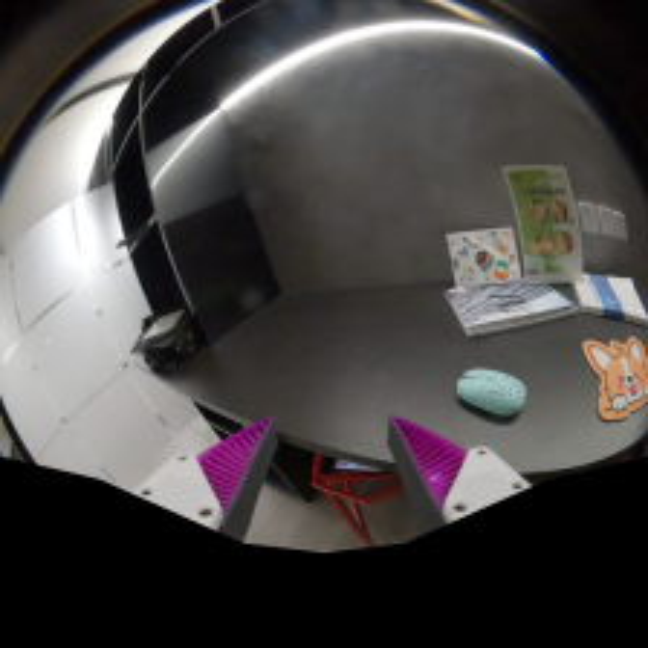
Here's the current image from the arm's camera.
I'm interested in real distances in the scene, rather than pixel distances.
point <198, 322> / point <418, 244> distance: 28.7 inches.
the mouse depth (from camera): 9.9 inches.
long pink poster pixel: Can't see any long pink poster.
dark desk pixel: <348, 363>
direct distance point <507, 209>–point <337, 131>: 22.3 inches.
